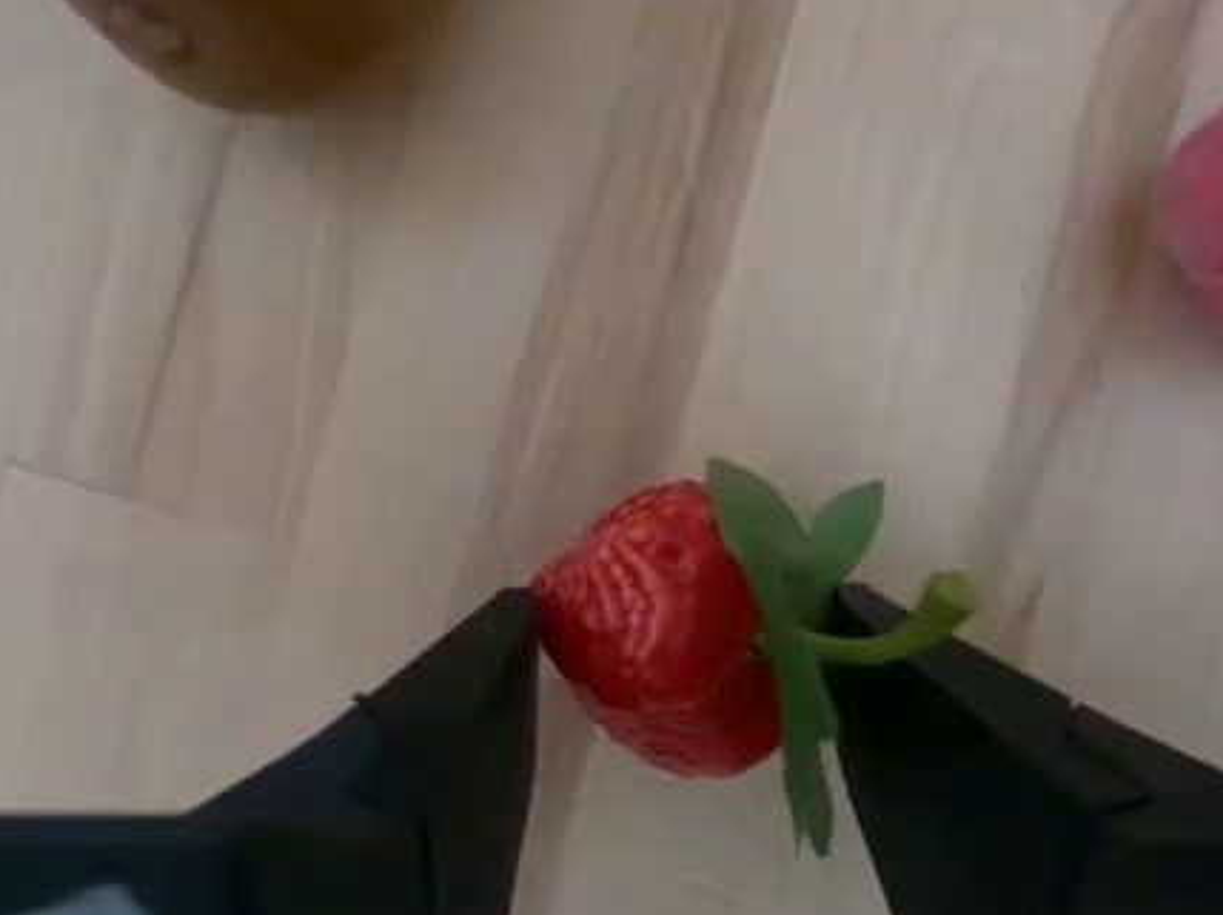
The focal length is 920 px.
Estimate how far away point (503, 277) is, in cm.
12.2
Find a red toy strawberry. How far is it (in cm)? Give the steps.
Position in the image: (685, 600)
Opposite edges: (652, 763), (796, 521)
Size in pixels = √((796 - 652)² + (763 - 521)²) = 282 px
Physical size ≈ 3.2 cm
Depth = focal length · physical size / size in pixels = 920 · 3.2 / 282 = 10.4 cm
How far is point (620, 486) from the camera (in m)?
0.12
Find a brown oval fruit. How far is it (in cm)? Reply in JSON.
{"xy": [255, 24], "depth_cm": 9.4}
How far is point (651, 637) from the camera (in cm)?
9.5
